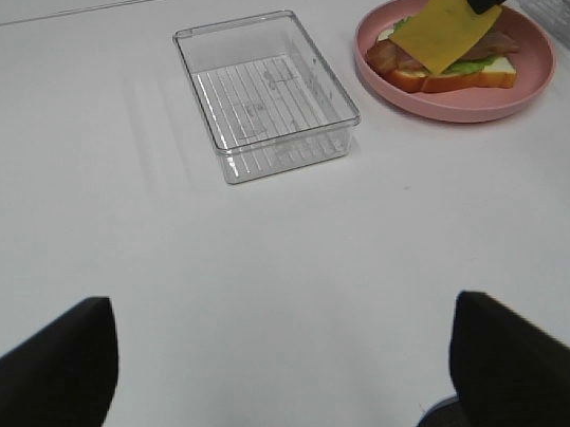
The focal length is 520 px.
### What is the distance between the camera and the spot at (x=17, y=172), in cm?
Approximately 48.0 centimeters.

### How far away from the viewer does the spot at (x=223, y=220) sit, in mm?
About 448 millimeters from the camera.

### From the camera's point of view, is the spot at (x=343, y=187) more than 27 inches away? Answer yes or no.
no

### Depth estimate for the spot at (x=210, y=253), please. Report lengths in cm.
Depth: 42.7 centimeters.

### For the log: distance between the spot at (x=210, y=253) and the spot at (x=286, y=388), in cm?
Around 12.5 centimeters.

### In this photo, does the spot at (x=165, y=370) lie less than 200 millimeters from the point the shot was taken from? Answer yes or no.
no

